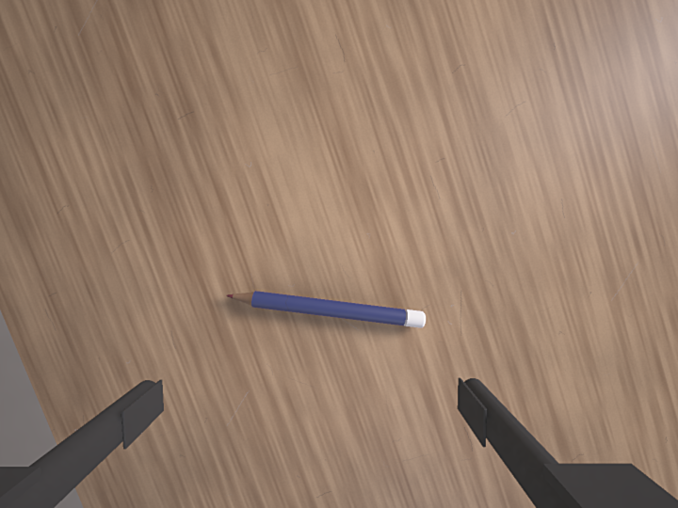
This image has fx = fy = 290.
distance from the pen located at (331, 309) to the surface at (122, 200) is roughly 0.129 m
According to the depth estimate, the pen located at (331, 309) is 0.155 m from the camera.
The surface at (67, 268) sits 0.164 m from the camera.
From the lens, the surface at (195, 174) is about 0.160 m away.
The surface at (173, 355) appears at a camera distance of 0.167 m.
